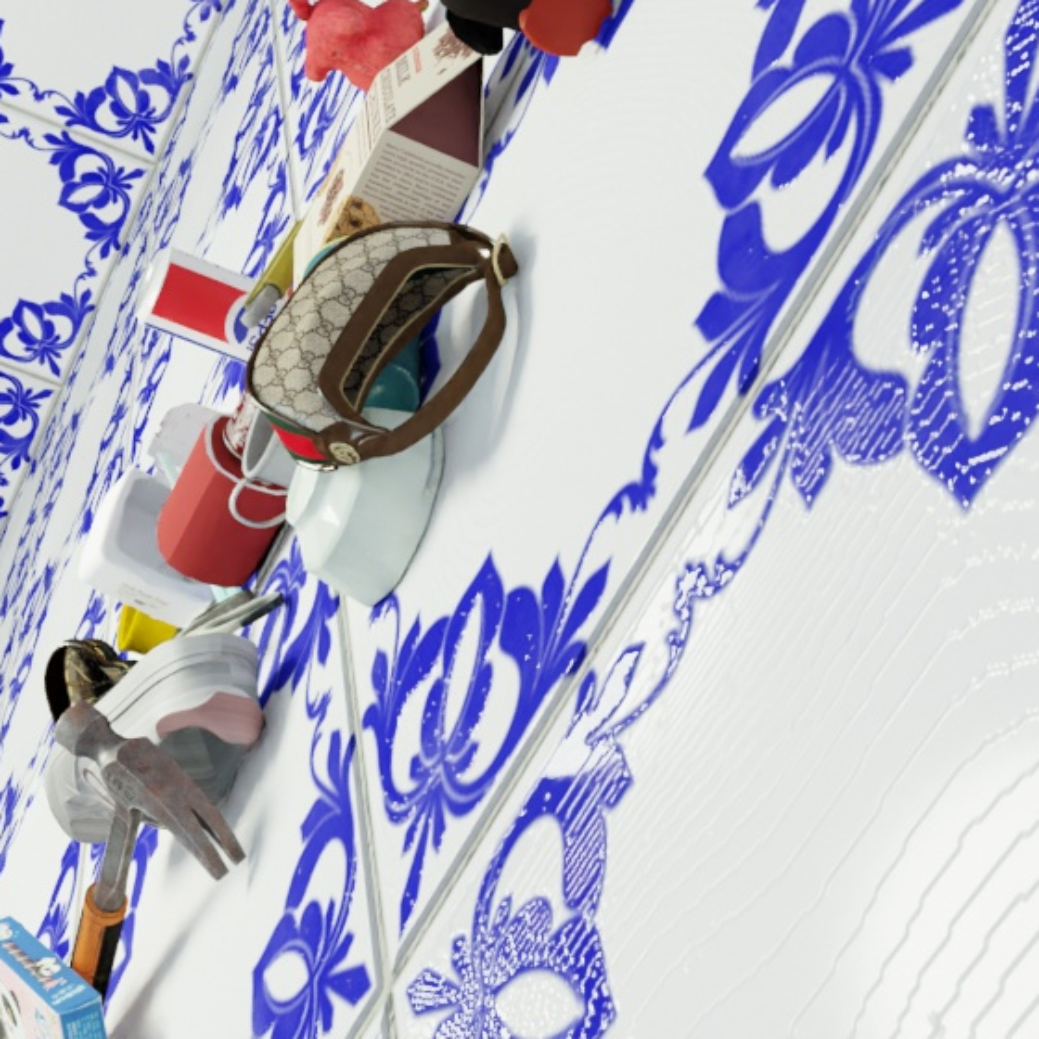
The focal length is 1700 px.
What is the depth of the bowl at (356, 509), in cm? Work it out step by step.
Edge pixels: (438, 434), (308, 574)
Physical size parallel to the image plane ≈ 11.0 cm
Size in pixels = √((438 − 308)² + (574 − 434)²) = 191 px
Depth = focal length × physical size ÷ size in pixels = 1700 × 11.0 ÷ 191 = 97.9 cm
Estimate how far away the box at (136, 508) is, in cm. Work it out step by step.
Edge pixels: (178, 404), (183, 629)
Physical size parallel to the image plane ≈ 18.0 cm
Size in pixels = √((183 − 178)² + (629 − 404)²) = 225 px
Depth = focal length × physical size ÷ size in pixels = 1700 × 18.0 ÷ 225 = 136.0 cm
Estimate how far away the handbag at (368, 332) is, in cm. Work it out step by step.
Edge pixels: (253, 344), (500, 344)
Physical size parallel to the image plane ≈ 13.7 cm
Size in pixels = 500 − 253 = 247 px
Depth = focal length × physical size ÷ size in pixels = 1700 × 13.7 ÷ 247 = 94.3 cm
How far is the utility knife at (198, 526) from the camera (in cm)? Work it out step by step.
Edge pixels: (194, 447), (222, 588)
Physical size parallel to the image plane ≈ 11.0 cm
Size in pixels = √((222 − 194)² + (588 − 447)²) = 144 px
Depth = focal length × physical size ÷ size in pixels = 1700 × 11.0 ÷ 144 = 129.9 cm
